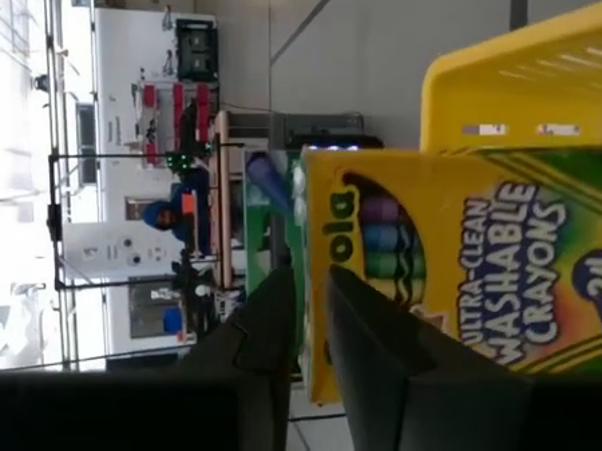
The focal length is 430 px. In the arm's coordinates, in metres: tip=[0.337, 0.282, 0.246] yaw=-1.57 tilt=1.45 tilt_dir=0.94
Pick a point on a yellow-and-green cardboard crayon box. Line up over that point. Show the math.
Yellow-and-green cardboard crayon box: at (483, 264)
Where the gripper would land: (550, 291)
Error right in the image ≈ -0.004 m
Error up in the image ≈ 0.008 m
Image right, in the arm's axes = (cos(yaw), sin(yaw)) = (cos(-1.57), sin(-1.57)) = (0.001, -1.000)
Image up, in the arm's axes = (-sin(yaw), cos(yaw)) = (1.000, 0.001)
Move = error right × image right + error up × image up = -0.004 × (0.001, -1.000) + 0.008 × (1.000, 0.001) = (0.008, 0.004) m
Goal = tip + move = (0.337, 0.282) + (0.008, 0.004) = (0.345, 0.286) m
Length of the move = √(0.008² + 0.004²) = 0.009 m
Already lined up (within 0.02 m)? 0.009 < 0.02, so yes
